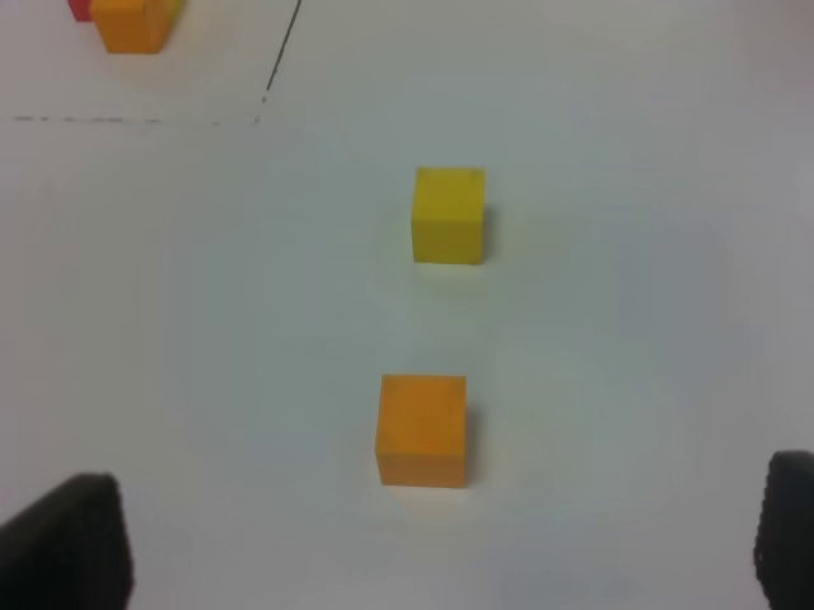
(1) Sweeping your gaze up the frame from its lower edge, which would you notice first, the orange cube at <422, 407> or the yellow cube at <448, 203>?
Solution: the orange cube
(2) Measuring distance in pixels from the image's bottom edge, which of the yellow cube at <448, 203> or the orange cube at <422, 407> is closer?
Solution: the orange cube
